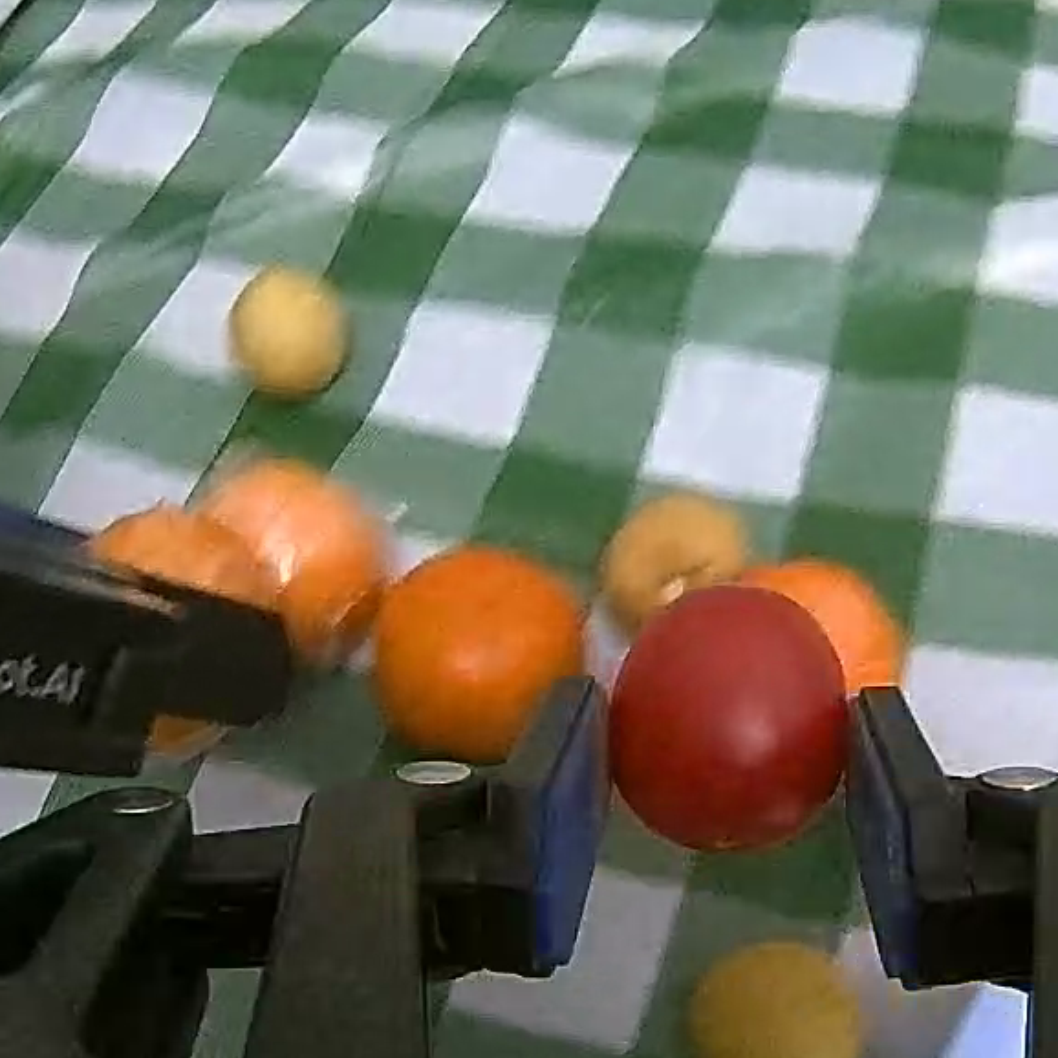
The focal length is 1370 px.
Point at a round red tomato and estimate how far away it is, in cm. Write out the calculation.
Location: (727, 718)
Endpoints: (729, 582), (729, 850)
Apparent span = 850 - 582 = 268 px
Actual span ≈ 2.9 cm
Depth = focal length · actual span / apparent span = 1370 · 2.9 / 268 = 14.8 cm
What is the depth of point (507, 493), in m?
0.275
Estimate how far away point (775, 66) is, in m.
0.350
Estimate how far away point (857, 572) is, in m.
0.259
